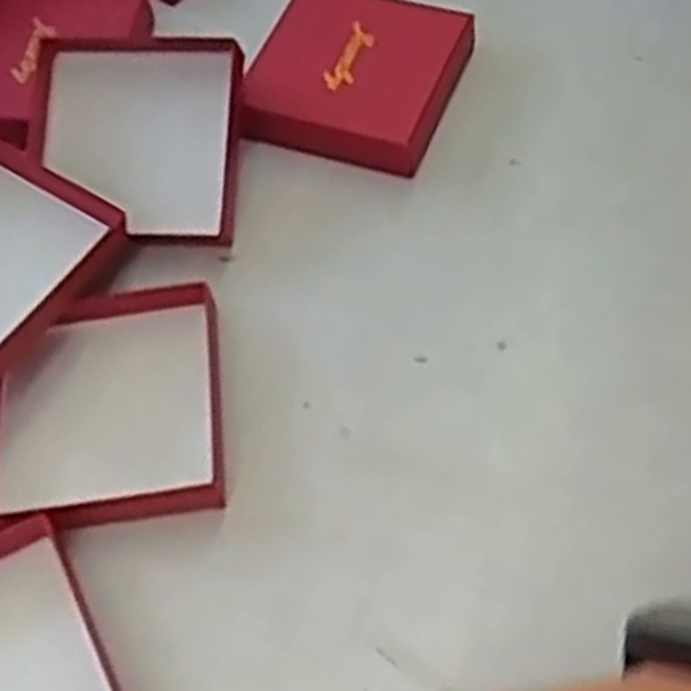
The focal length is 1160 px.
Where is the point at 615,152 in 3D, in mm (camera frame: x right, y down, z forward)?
(125, -89, 529)

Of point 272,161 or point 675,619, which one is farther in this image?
point 272,161

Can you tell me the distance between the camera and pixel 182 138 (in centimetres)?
49.9

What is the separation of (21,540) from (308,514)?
0.10 meters

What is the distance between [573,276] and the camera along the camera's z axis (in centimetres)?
49.5

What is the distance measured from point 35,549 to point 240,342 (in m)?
0.12

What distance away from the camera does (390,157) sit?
1.687 ft

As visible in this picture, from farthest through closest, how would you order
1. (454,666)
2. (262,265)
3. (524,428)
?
(262,265)
(524,428)
(454,666)

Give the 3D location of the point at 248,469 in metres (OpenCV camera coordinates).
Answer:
(-0.037, 0.047, 0.450)

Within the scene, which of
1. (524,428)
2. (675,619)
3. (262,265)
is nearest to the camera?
(675,619)

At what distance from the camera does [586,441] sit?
452 millimetres

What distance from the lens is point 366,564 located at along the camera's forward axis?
42.9 cm

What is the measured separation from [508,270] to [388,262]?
5.1 centimetres

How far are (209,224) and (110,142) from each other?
62 millimetres

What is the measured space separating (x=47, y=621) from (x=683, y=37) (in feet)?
1.30

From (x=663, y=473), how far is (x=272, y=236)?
0.19 meters

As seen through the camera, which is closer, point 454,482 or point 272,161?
point 454,482

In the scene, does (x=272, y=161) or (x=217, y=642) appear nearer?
(x=217, y=642)

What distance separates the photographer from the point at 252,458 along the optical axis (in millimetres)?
452

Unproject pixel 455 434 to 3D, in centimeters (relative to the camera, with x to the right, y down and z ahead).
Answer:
(4.3, 3.4, 45.4)

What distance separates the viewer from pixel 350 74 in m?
0.53

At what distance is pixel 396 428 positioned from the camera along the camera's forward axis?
0.46 meters

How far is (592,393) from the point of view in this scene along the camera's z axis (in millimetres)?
463
